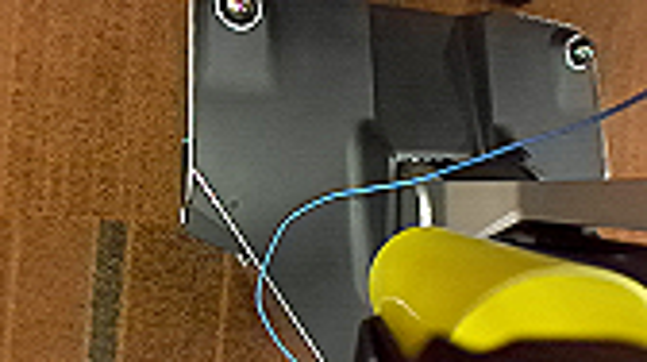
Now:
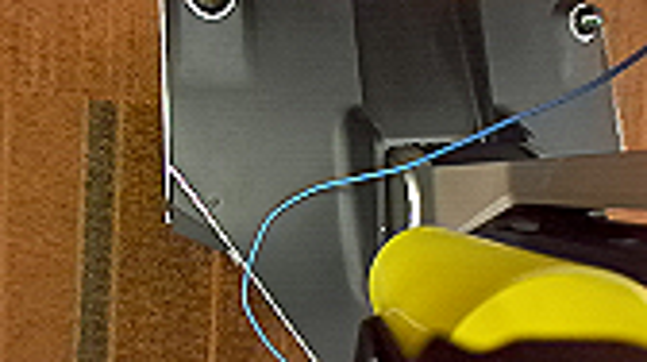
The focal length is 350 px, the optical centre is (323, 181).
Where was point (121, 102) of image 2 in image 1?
[131, 222]
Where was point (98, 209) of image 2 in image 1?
[103, 328]
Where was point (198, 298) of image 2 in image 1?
out of view
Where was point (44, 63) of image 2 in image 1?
[56, 187]
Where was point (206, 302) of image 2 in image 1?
out of view
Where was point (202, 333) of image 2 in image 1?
out of view
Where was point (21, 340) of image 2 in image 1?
out of view
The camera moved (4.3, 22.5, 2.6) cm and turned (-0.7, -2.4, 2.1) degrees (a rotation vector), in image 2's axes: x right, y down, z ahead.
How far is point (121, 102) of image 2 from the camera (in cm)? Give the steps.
Match in image 1: (131, 222)
Lens distortion: small
Without the rotation = (131, 222) rotated by (0.7, 2.4, -2.1) degrees = (151, 223)
Parallax in y = 223 − 102 = 121 px
Pixels from centre = 223 − 181 = 42 px
Depth = (focal length × move down − pixels from centre × move ahead) / parallax = (350 × 22.5 − 42 × 2.6) / 121 = (7875 − 109.2) / 121 = 7765.8 / 121 = 64.2 cm
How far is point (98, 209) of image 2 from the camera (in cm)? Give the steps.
Match in image 1: (103, 328)
Lens distortion: small
Without the rotation = (103, 328) rotated by (0.7, 2.4, -2.1) degrees = (129, 327)
Parallax in y = 327 − 209 = 118 px
Pixels from centre = 327 − 181 = 146 px
Depth = (focal length × move down − pixels from centre × move ahead) / parallax = (350 × 22.5 − 146 × 2.6) / 118 = (7875 − 379.6) / 118 = 7495.4 / 118 = 63.5 cm
